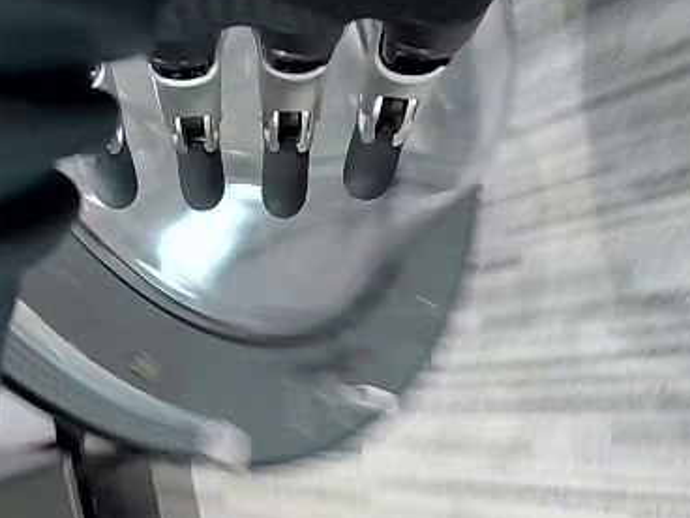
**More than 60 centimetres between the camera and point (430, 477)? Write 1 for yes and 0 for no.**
1

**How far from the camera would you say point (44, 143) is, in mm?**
51 millimetres

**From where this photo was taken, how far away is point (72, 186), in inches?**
2.3 inches

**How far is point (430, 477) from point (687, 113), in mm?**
475 millimetres

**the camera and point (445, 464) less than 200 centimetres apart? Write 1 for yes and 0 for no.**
1

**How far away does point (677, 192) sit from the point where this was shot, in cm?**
61.7 centimetres

